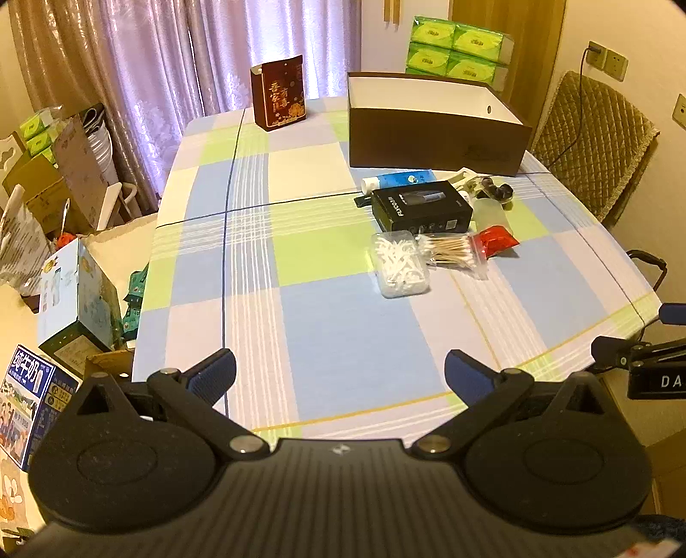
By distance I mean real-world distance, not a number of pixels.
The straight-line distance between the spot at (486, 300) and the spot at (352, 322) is 17 cm.
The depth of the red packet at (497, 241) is 40 cm.
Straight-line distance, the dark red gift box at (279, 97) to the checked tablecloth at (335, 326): 53 cm.
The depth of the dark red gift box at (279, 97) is 61 cm.
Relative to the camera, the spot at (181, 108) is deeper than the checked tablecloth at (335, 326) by 99 cm.
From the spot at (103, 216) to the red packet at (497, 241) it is 136 cm.
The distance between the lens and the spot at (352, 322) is 36 cm.
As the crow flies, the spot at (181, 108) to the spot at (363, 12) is 104 cm.
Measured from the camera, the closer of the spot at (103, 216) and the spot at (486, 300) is the spot at (486, 300).
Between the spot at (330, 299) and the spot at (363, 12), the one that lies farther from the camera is the spot at (363, 12).
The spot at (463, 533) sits 4 cm from the camera.
